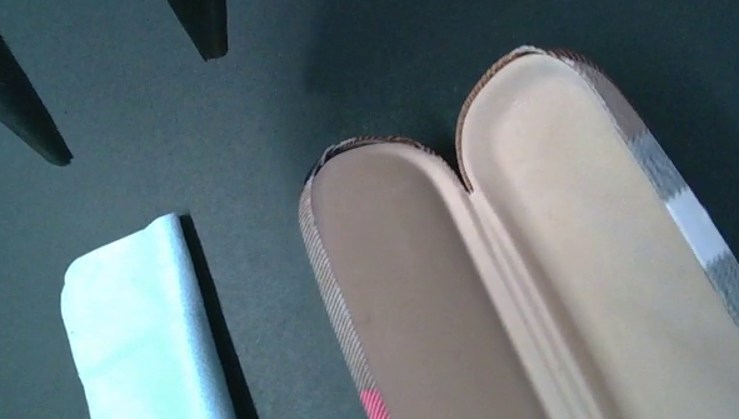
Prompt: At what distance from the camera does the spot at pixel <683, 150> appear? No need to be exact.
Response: 17 centimetres

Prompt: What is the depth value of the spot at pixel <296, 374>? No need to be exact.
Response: 19 centimetres

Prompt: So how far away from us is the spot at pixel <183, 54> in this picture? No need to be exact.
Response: 22 centimetres

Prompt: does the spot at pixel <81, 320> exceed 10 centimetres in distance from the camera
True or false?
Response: True

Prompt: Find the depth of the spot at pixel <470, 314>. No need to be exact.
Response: 17 centimetres

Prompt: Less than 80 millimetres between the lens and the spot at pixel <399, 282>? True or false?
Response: False

